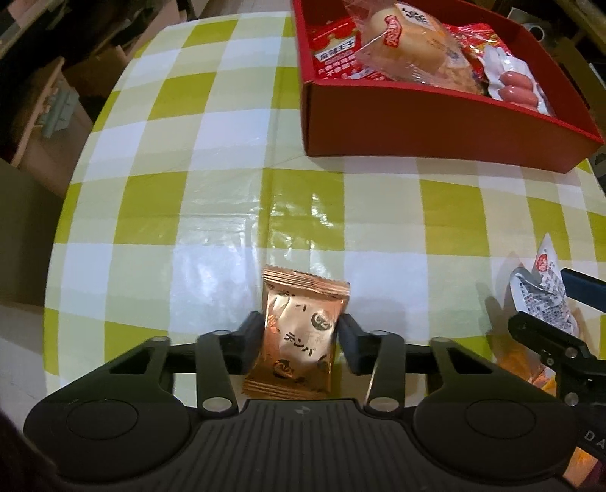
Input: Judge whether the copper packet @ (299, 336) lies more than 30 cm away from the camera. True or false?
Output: false
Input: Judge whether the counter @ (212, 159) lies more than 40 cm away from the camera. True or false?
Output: false
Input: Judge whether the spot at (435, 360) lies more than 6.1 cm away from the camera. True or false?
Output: true
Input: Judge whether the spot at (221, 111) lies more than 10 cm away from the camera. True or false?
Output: true
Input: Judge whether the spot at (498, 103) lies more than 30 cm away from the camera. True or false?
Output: false
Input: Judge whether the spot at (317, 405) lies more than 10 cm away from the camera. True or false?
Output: false
